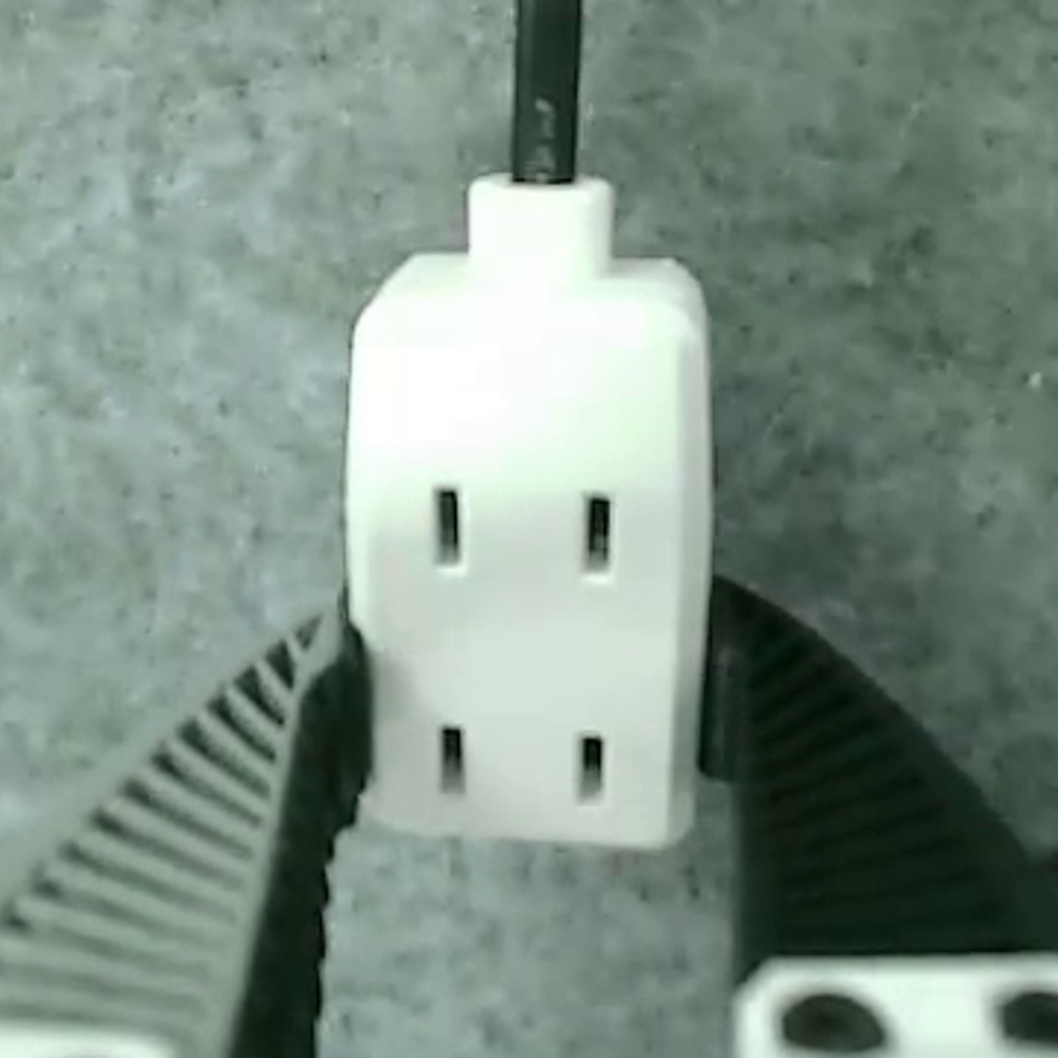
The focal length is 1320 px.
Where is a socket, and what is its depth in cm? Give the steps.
Position in the image: (529, 543)
Edges: (518, 839), (538, 186)
Size in pixels = √((538 - 518)² + (839 - 186)²) = 653 px
True size ≈ 5.6 cm
Distance = focal length × true size / size in pixels = 1320 × 5.6 / 653 = 11.3 cm
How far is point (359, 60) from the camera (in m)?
0.141
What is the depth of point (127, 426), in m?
0.141
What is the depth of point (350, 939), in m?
0.144
